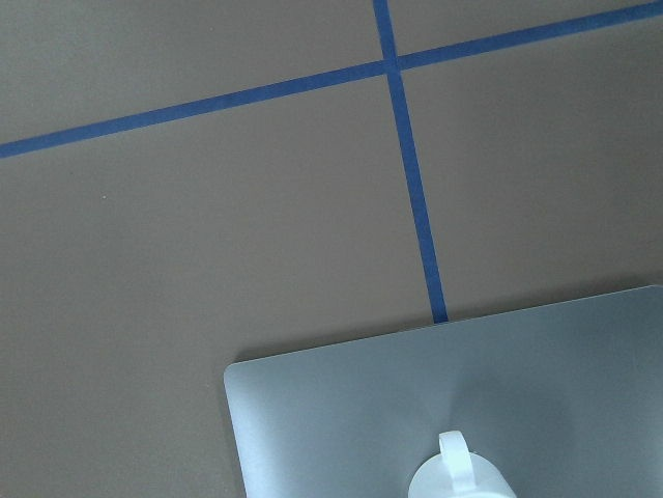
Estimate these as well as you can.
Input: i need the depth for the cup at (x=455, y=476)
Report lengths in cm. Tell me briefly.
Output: Relative to the camera, the cup at (x=455, y=476) sits at a depth of 27 cm.
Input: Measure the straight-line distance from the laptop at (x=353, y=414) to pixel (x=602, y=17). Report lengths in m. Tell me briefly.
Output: Measured point to point, the laptop at (x=353, y=414) and pixel (x=602, y=17) are 0.32 m apart.
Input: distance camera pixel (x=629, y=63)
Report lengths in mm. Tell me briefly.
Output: Pixel (x=629, y=63) sits 320 mm from the camera.
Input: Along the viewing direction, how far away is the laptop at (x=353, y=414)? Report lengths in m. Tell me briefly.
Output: The depth of the laptop at (x=353, y=414) is 0.33 m.
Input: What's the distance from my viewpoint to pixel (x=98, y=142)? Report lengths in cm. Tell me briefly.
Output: Relative to the camera, pixel (x=98, y=142) sits at a depth of 35 cm.
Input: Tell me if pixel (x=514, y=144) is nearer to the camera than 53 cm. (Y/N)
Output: Y
